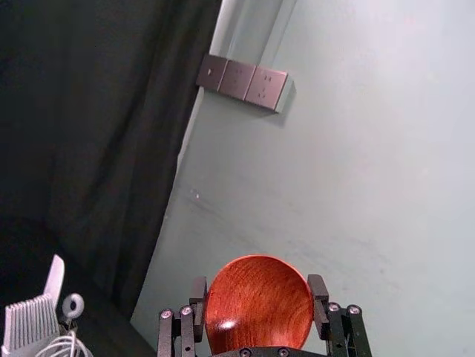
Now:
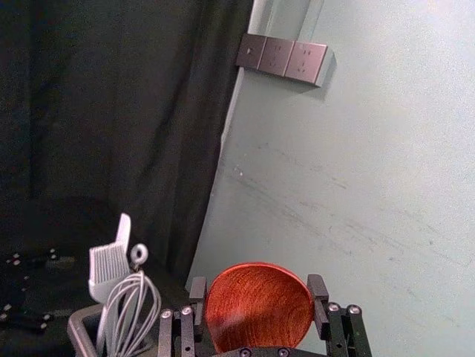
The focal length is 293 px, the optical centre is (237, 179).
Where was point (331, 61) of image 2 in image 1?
[291, 89]
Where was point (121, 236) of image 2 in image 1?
[51, 288]
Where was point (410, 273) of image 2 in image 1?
[362, 301]
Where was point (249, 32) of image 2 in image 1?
[211, 53]
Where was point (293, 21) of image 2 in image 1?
[255, 46]
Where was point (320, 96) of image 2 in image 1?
[280, 122]
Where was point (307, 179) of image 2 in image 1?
[264, 204]
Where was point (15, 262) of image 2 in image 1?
out of view
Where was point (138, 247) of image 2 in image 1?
[72, 297]
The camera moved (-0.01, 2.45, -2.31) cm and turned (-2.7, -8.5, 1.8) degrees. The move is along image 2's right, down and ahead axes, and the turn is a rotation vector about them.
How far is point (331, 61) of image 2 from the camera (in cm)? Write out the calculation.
In image 1: (291, 89)
Lens distortion: small
Without the rotation = (291, 89) rotated by (2.7, 8.5, -1.8) degrees = (336, 67)
Shift in y = 67 - 61 = 6 px, too small to triangulate
Depth by eye: about 68.3 cm
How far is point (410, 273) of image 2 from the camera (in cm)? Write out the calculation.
In image 1: (362, 301)
Lens distortion: small
Without the rotation = (362, 301) rotated by (2.7, 8.5, -1.8) degrees = (418, 289)
Shift in y = 289 - 273 = 16 px
Pixels from centre = 289 - 179 = 110 px
Depth = (focal length * move down - pixels from centre * move ahead) / shift = (293 * 2.45 - 110 * (-2.31)) / 16 = (717.85 - (-254.1)) / 16 = 971.95 / 16 = 60.7 cm
